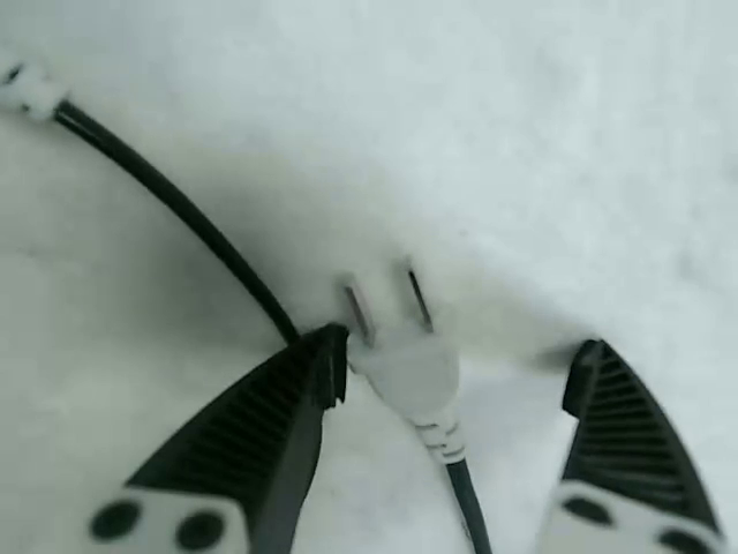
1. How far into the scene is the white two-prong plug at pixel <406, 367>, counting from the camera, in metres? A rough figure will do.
Roughly 0.13 metres from the viewpoint.
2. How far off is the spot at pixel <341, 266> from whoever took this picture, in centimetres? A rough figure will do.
I'd estimate 12 centimetres.
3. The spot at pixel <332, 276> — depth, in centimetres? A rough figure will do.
The camera is 12 centimetres from the spot at pixel <332, 276>.
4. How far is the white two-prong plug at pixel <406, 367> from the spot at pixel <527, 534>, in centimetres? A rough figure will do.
~8 centimetres
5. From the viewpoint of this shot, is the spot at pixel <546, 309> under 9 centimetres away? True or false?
false
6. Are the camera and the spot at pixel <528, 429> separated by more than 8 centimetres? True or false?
true
